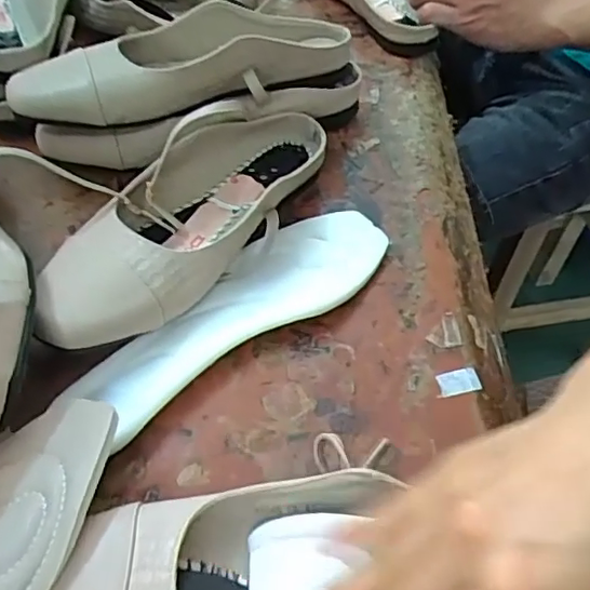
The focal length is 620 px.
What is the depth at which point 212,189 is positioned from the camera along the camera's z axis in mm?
466

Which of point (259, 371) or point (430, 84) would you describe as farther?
point (430, 84)

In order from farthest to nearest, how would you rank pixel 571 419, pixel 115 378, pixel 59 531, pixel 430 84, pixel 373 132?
1. pixel 430 84
2. pixel 373 132
3. pixel 115 378
4. pixel 59 531
5. pixel 571 419

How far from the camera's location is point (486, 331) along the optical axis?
412mm

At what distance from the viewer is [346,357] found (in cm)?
39.1

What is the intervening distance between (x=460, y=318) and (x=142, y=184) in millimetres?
231

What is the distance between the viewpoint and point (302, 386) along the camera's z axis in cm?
37.7

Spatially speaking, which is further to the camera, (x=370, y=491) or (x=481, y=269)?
(x=481, y=269)

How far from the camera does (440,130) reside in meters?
0.544

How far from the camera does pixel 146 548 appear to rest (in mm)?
275

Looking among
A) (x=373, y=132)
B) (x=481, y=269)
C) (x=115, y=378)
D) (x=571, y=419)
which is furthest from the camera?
(x=373, y=132)

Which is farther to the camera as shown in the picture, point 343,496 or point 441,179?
point 441,179

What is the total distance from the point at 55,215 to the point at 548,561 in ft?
1.311

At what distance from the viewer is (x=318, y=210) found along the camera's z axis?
470 mm

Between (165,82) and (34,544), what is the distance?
302 mm

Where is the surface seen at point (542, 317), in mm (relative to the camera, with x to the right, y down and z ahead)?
(423, 38, 1065)

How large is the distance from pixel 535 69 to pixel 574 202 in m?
0.157

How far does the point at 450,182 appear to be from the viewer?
1.667 feet

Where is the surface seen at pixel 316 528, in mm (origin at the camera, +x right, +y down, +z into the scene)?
(10, 108, 287)

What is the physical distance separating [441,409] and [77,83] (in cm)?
32.0

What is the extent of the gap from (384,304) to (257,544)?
18.2 centimetres

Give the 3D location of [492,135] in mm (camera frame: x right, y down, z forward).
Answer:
(210, -170, 664)

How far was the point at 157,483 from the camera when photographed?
1.108 feet
